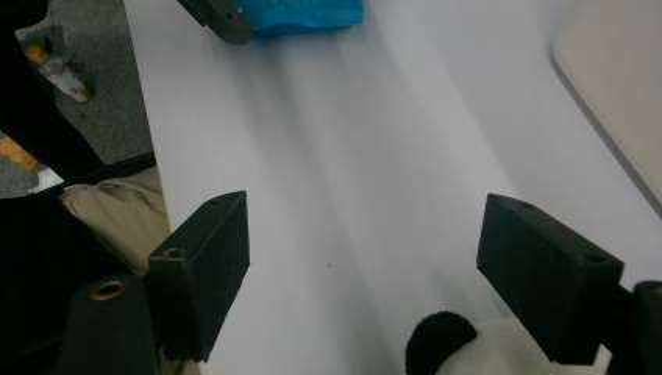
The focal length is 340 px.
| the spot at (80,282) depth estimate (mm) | 285 |
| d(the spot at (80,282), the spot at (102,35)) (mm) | 1282 |
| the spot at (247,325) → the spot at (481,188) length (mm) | 187 |
